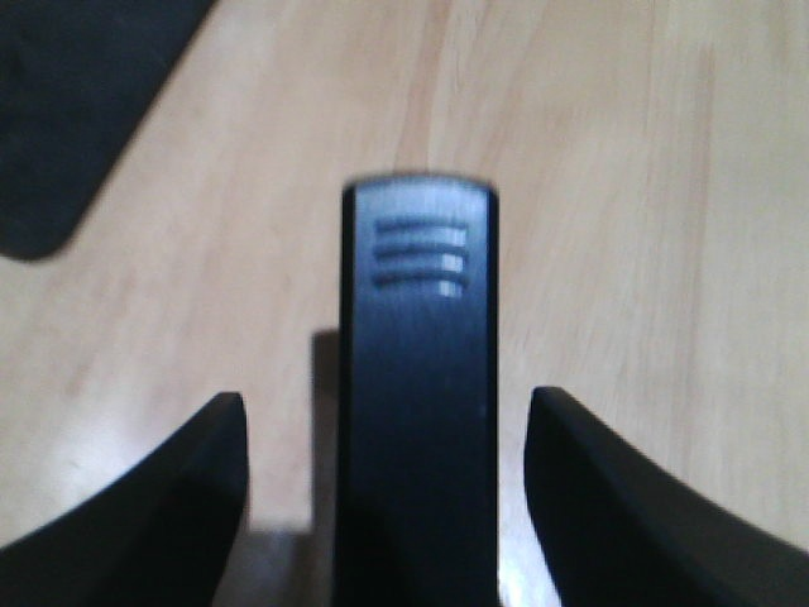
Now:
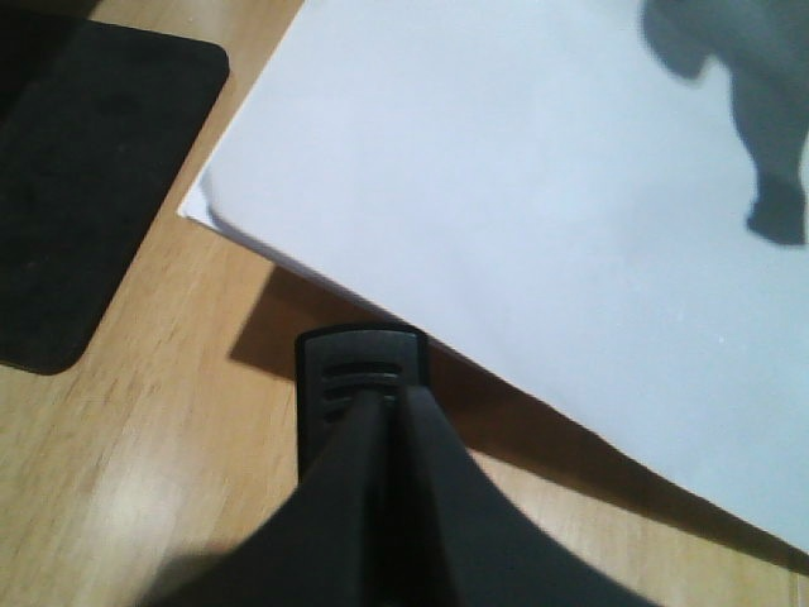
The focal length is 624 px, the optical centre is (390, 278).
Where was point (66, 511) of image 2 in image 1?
[48, 412]
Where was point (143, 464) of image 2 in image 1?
[138, 365]
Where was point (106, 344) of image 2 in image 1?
[98, 233]
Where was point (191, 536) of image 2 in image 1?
hidden
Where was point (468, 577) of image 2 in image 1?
on the gripper
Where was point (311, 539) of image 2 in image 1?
on the gripper
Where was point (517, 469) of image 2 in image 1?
hidden
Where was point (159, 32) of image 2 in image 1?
out of view
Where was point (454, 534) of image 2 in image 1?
on the gripper
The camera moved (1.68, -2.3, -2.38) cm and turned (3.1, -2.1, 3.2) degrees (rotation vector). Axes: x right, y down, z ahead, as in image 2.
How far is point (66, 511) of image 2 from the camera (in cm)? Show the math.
Match in image 1: (48, 412)
Lens distortion: small
Without the rotation = (48, 412) rotated by (-3.1, 2.1, -3.2) degrees = (82, 463)
Shift in y = 463 - 511 = -48 px
Pixels from centre = 463 - 278 = 185 px
Depth = (focal length * move down - pixels from centre * move ahead) / shift = (624 * (-2.3) - 185 * (-2.38)) / (-48) = (-1435.2 - (-440.3)) / (-48) = -994.9 / (-48) = 20.7 cm
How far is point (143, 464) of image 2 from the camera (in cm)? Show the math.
Match in image 1: (138, 365)
Lens distortion: small
Without the rotation = (138, 365) rotated by (-3.1, 2.1, -3.2) degrees = (168, 412)
Shift in y = 412 - 464 = -52 px
Pixels from centre = 412 - 278 = 134 px
Depth = (focal length * move down - pixels from centre * move ahead) / shift = (624 * (-2.3) - 134 * (-2.38)) / (-52) = (-1435.2 - (-318.92)) / (-52) = -1116.28 / (-52) = 21.5 cm
